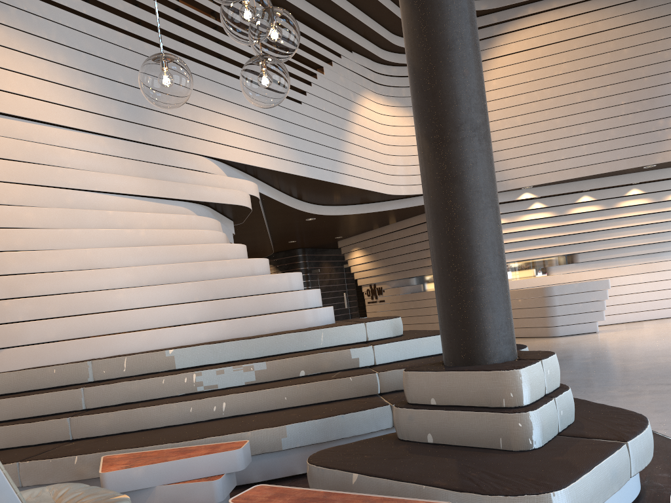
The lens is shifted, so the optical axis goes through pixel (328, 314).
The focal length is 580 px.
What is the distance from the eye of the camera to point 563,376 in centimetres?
624

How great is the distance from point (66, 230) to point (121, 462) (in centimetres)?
229

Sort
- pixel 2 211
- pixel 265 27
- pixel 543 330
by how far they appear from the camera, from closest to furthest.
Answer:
1. pixel 265 27
2. pixel 2 211
3. pixel 543 330

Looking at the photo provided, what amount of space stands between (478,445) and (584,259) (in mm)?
9555

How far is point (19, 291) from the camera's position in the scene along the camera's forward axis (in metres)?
4.35

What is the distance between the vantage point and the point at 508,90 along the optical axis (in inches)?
402

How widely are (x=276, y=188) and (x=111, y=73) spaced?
3472 mm

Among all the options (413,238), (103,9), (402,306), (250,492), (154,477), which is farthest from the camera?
(402,306)

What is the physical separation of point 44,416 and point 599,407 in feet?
12.2

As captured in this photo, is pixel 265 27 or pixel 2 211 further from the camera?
pixel 2 211

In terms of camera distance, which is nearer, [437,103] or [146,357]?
[437,103]

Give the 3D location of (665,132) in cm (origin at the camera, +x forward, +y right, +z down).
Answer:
(947, 552, -297)

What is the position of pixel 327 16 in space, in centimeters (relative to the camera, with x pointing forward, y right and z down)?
(865, -1, -446)

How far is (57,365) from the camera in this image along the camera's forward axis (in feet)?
14.2

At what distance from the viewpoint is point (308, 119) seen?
8.22 meters

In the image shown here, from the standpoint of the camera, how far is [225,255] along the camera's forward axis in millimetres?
5488

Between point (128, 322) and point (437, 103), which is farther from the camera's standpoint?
point (128, 322)

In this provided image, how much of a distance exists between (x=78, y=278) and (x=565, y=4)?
929 cm

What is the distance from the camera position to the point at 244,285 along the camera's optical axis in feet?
16.9

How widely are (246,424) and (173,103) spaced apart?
249cm

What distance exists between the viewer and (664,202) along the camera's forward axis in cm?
1052

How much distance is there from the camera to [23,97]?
4.61 metres

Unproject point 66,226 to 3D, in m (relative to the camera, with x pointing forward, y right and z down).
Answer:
(4.75, -2.16, -0.72)
